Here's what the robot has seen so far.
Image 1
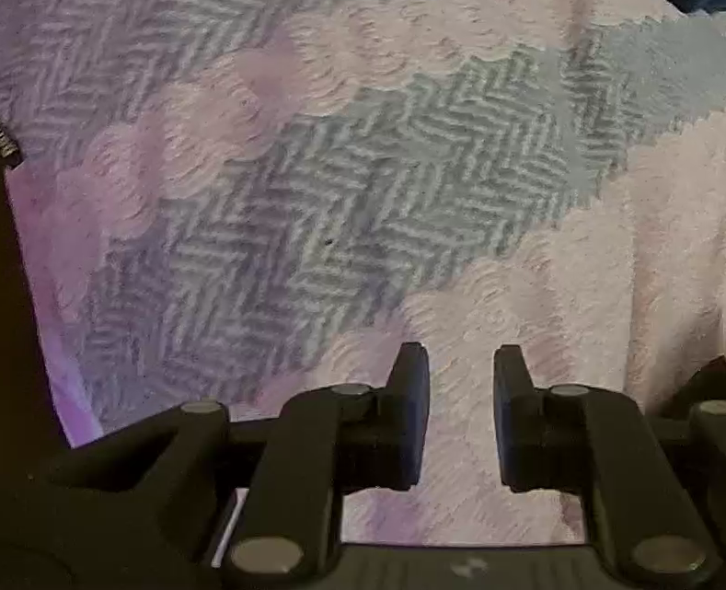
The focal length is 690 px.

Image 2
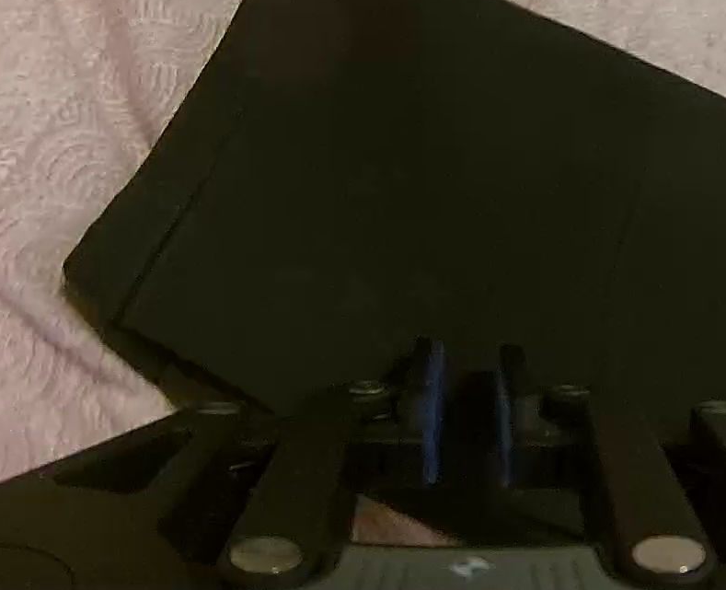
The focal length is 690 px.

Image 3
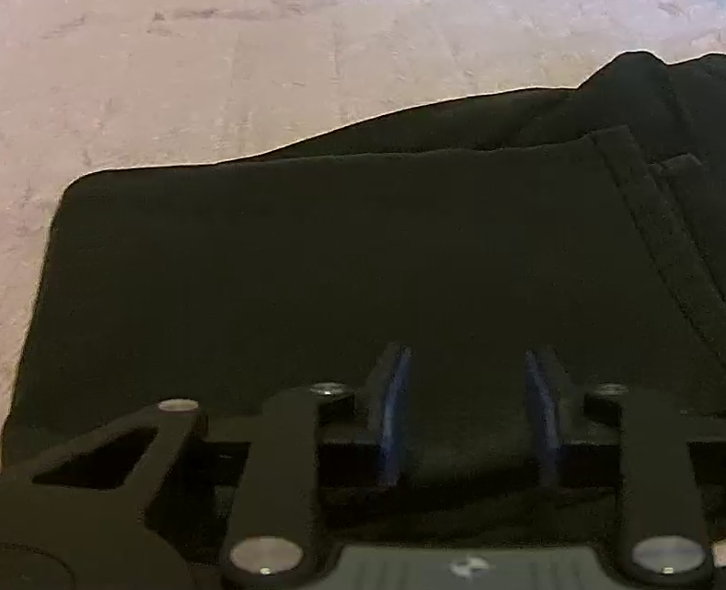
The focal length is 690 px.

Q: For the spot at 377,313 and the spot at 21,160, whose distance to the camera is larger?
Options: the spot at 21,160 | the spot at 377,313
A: the spot at 21,160
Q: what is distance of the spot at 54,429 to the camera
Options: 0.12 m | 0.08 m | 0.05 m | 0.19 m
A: 0.19 m
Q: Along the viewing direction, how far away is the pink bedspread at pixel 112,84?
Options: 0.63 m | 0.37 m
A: 0.37 m
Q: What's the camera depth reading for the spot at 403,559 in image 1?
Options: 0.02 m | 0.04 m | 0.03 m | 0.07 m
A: 0.07 m
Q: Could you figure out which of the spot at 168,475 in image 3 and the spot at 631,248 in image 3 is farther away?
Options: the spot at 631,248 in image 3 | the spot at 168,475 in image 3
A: the spot at 631,248 in image 3
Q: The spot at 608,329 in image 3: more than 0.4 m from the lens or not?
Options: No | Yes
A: No
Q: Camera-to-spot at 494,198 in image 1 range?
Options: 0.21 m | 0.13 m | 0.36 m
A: 0.21 m
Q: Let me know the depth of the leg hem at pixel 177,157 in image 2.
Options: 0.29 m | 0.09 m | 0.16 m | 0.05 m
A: 0.16 m
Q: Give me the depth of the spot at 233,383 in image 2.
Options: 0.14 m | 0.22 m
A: 0.14 m
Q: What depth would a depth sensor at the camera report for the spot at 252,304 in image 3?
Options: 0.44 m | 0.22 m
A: 0.22 m
